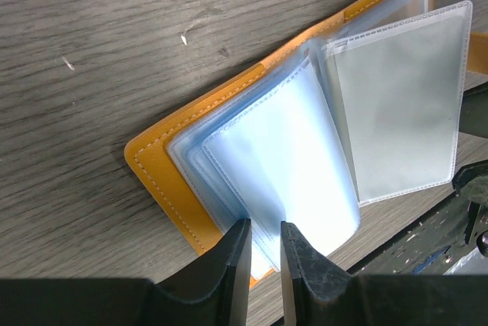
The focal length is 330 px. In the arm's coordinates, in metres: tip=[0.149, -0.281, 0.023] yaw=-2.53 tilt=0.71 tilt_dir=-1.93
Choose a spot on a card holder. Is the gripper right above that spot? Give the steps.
Card holder: at (184, 166)
Going straight down, the gripper lands at: (262, 227)
Gap right in the picture ~ -0.032 m
Gap up in the picture ~ 0.037 m
Picture right, in the arm's axes = (cos(yaw), sin(yaw)) = (cos(-2.53), sin(-2.53)) = (-0.819, -0.574)
Picture up, in the arm's axes = (-sin(yaw), cos(yaw)) = (0.574, -0.819)
Move = gap right * picture right + gap up * picture up = -0.032 * (-0.819, -0.574) + 0.037 * (0.574, -0.819) = (0.047, -0.012) m
New position = tip + move = (0.149, -0.281) + (0.047, -0.012) = (0.196, -0.293) m
Length of the move = sqrt(0.047**2 + (-0.012)**2) = 0.049 m
Lined up (within 0.02 m)? 0.049 >= 0.02, so no
